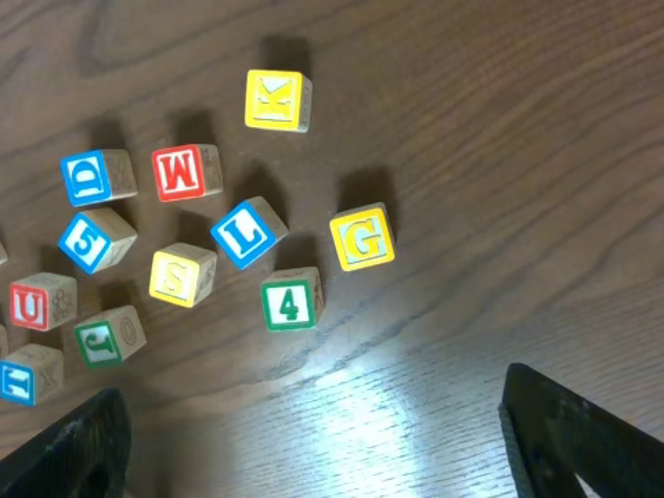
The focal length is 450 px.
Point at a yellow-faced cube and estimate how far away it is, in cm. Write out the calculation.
Pixel: (358, 226)
Edge pixels: (355, 208), (370, 266)
Size in the image = √((370 - 355)² + (266 - 208)²) = 60 px
True size ≈ 3.3 cm
Distance from the camera = focal length × true size / size in the image = 450 × 3.3 / 60 = 24.8 cm
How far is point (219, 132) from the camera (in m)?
0.28
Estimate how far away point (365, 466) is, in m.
0.31
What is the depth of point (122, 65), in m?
0.29
